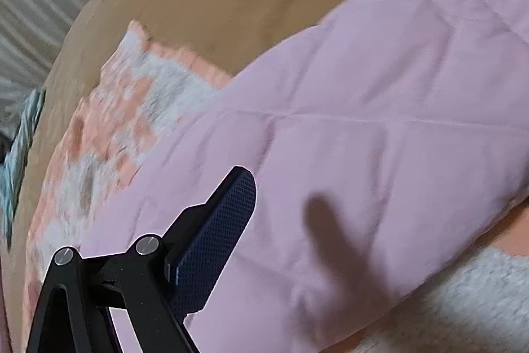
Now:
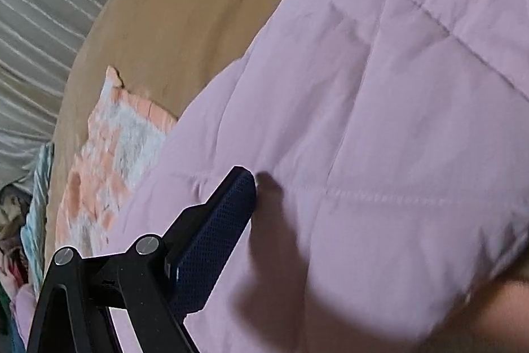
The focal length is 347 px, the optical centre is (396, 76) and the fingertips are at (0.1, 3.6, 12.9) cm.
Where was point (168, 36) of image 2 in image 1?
[220, 0]
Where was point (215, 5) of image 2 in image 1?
out of view
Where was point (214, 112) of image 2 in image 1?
[294, 62]
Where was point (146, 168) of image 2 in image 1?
[182, 114]
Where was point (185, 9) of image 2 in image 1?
out of view
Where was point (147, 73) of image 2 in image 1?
[187, 30]
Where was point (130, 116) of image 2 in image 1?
[167, 65]
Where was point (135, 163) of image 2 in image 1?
[168, 109]
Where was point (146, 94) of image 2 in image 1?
[188, 48]
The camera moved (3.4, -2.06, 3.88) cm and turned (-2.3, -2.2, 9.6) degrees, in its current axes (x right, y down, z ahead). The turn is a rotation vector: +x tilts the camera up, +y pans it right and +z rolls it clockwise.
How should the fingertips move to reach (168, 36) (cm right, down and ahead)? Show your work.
Match in image 1: (220, 0)
Lens distortion: too large to triangulate
Estimated depth ≈ 26.2 cm
Right of the camera ≈ -20.4 cm
Down from the camera ≈ -3.6 cm
From the fingertips = (right, down, depth) − fingertips = (-20.4, -3.6, 26.2) − (0.1, 3.6, 12.9) = (-20.5, -7.2, 13.3) cm
Between the fingers? no
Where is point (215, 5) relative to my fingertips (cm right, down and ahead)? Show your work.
Match in image 1: out of view, so can't triangulate
Estimated depth ≈ 22.4 cm
Right of the camera ≈ -13.1 cm
Down from the camera ≈ -5.1 cm
From the fingertips = (right, down, depth) − fingertips = (-13.1, -5.1, 22.4) − (0.1, 3.6, 12.9) = (-13.2, -8.7, 9.5) cm
Between the fingers? no
